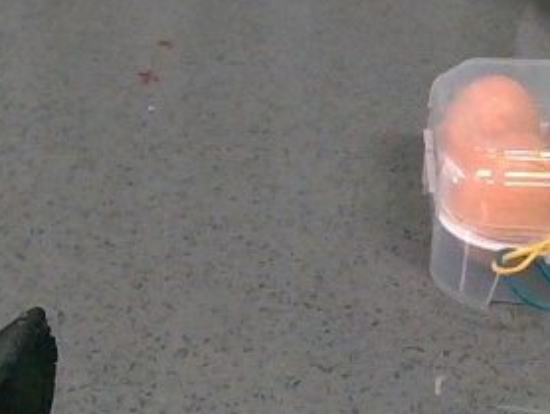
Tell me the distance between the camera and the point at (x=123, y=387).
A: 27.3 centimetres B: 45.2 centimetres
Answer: A: 27.3 centimetres
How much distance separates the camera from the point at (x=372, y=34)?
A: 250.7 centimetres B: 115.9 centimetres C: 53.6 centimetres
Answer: C: 53.6 centimetres
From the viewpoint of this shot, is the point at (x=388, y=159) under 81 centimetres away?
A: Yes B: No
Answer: A: Yes
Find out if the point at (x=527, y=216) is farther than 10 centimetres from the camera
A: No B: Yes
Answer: B: Yes
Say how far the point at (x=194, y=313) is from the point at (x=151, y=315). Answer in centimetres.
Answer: 1.6 centimetres
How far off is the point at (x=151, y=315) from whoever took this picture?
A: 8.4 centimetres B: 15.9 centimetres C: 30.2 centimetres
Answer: C: 30.2 centimetres
